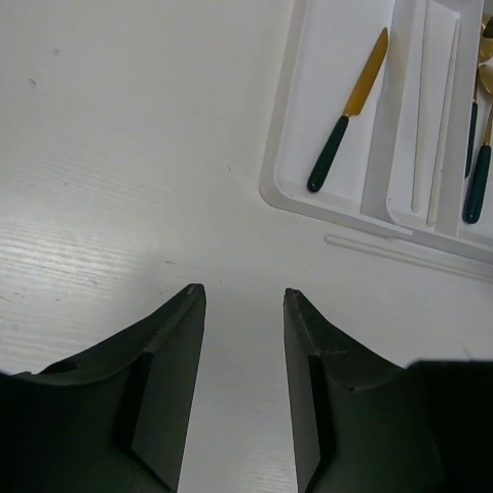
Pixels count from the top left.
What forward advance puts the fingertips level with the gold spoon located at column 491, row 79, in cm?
33.5 cm
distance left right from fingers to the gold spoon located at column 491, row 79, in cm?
right 25.4 cm
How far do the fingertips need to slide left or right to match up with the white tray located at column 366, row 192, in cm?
right 10.7 cm
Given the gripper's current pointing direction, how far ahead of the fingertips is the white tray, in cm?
20.4 cm
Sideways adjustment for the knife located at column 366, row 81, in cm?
right 10.9 cm
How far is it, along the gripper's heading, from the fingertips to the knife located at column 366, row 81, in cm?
29.5 cm
